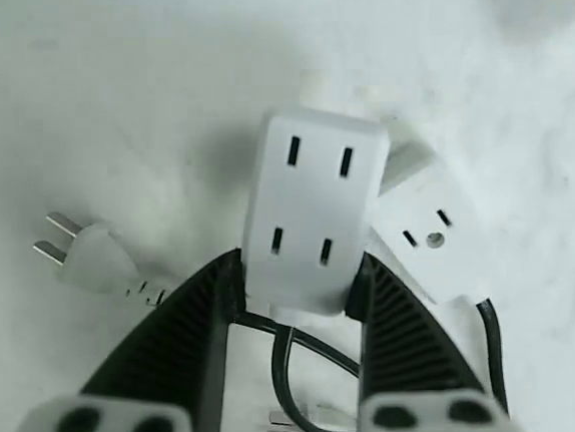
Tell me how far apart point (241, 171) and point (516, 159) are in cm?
9.2

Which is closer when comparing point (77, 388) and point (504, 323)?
point (504, 323)

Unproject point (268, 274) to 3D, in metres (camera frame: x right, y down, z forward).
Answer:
(-0.005, 0.016, 0.127)

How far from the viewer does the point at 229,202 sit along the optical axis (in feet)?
0.537

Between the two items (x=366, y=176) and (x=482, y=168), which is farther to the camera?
(x=482, y=168)

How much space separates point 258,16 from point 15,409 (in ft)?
0.672

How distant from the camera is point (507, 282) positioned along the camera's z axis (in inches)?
6.64

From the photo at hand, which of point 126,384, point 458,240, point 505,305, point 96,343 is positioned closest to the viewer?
point 126,384

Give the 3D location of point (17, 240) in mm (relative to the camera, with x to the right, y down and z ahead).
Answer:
(-104, 9, 179)

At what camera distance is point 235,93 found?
0.483ft

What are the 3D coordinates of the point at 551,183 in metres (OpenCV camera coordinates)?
(0.088, -0.011, 0.151)

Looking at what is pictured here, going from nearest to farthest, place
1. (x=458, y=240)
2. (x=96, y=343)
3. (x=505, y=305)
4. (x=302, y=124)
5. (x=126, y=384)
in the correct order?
1. (x=126, y=384)
2. (x=302, y=124)
3. (x=458, y=240)
4. (x=505, y=305)
5. (x=96, y=343)

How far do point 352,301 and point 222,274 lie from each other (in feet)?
0.117

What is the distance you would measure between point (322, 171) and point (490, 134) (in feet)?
0.218

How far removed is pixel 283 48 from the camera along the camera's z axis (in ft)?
0.460

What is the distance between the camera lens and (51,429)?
7.2 cm

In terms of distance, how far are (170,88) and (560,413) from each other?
20.4 cm

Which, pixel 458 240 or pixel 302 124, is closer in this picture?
pixel 302 124

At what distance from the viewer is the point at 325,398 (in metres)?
0.199

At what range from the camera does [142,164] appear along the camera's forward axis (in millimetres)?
161

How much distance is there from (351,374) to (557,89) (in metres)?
0.128

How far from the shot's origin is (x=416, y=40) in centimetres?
13.6

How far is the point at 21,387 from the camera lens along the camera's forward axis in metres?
0.209
